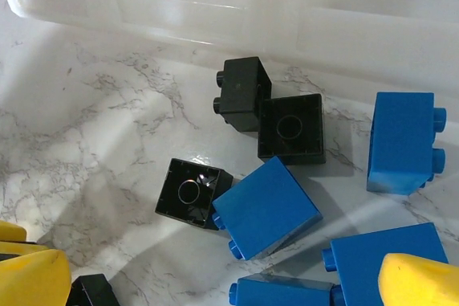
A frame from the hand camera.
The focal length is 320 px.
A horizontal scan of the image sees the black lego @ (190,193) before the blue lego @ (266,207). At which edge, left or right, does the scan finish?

right

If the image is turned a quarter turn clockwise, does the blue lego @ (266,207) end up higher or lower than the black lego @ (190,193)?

lower

